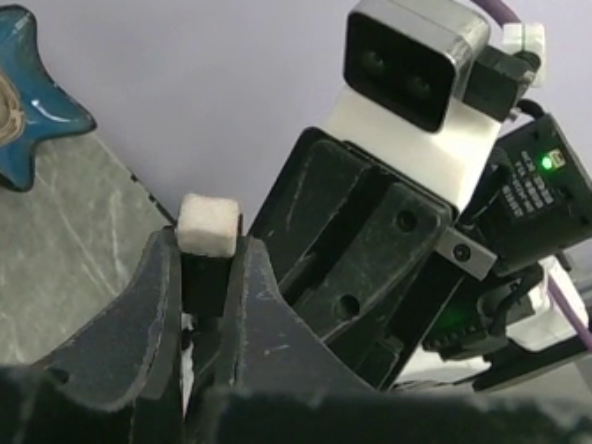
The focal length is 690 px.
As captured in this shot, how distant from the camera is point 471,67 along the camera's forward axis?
223 mm

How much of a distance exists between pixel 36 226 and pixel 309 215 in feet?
1.352

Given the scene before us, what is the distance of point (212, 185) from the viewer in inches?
30.43

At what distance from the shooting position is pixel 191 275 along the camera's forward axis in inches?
4.80

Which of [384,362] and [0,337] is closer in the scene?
[384,362]

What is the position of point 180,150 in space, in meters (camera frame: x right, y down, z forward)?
(-0.128, -0.079, 0.755)

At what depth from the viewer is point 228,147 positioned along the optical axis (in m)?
0.744

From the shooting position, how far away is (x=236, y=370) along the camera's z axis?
80mm

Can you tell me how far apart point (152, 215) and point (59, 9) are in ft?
0.775

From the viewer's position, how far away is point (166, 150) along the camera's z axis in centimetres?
75.7

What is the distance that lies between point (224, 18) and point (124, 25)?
4.24 inches

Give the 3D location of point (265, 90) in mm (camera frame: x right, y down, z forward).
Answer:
(-32, -135, 704)

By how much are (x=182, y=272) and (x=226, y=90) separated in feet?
1.995

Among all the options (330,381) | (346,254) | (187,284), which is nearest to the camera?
(330,381)

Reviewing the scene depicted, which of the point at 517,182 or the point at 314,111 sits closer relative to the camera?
the point at 517,182

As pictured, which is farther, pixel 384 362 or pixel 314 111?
pixel 314 111

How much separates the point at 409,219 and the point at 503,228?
0.296 feet

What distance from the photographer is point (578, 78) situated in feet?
2.163

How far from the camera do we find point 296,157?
241 millimetres

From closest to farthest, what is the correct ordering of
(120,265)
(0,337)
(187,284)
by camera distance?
(187,284) → (0,337) → (120,265)

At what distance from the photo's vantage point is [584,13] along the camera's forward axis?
627 millimetres

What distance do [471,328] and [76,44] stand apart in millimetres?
529

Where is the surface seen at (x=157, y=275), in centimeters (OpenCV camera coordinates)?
(-2.3, 0.9, 11.4)
